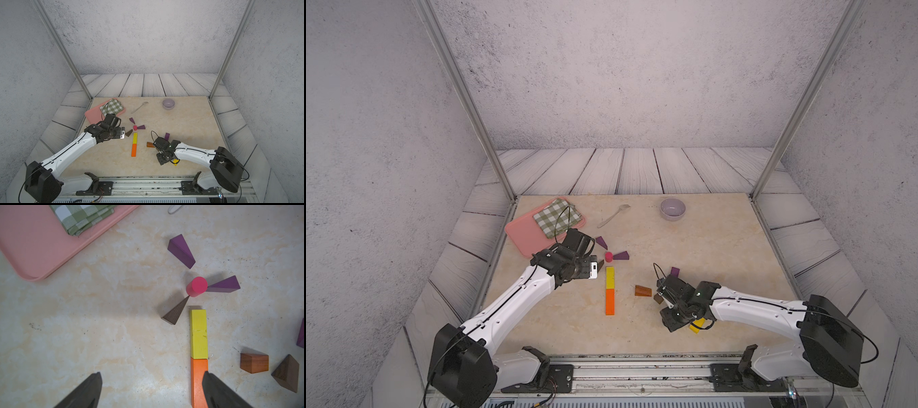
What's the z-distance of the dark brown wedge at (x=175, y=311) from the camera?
About 20.7 centimeters from the camera.
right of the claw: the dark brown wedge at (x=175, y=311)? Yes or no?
yes
